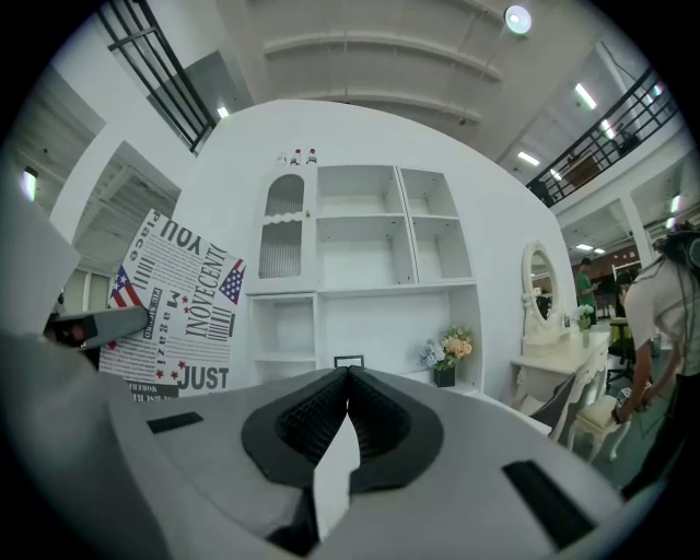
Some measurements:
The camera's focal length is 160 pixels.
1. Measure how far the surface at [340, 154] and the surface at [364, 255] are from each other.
82.3 cm
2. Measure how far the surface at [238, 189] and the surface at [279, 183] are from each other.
56.3 cm
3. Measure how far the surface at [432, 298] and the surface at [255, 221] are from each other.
98.1 cm
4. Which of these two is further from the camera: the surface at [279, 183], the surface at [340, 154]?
The surface at [340, 154]
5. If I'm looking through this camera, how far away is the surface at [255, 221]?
65.9 cm
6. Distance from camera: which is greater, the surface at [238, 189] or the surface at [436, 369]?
The surface at [238, 189]
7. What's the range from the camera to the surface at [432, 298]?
86.8 cm
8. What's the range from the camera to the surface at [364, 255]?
90.8 cm
